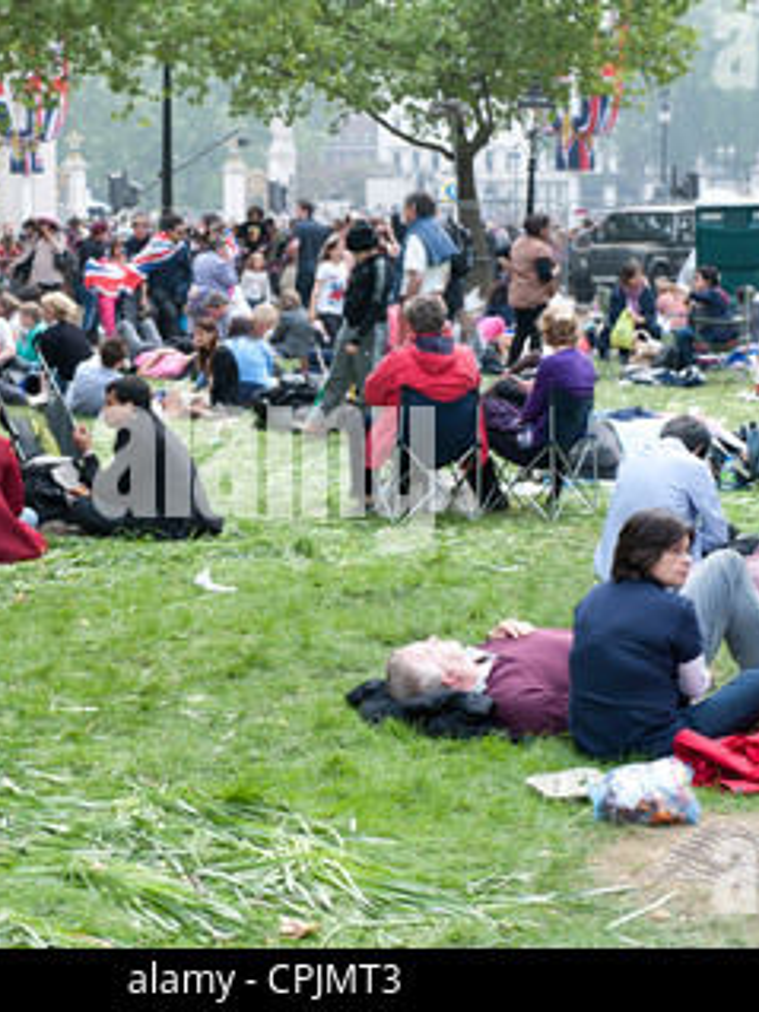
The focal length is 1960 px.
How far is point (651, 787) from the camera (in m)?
6.684
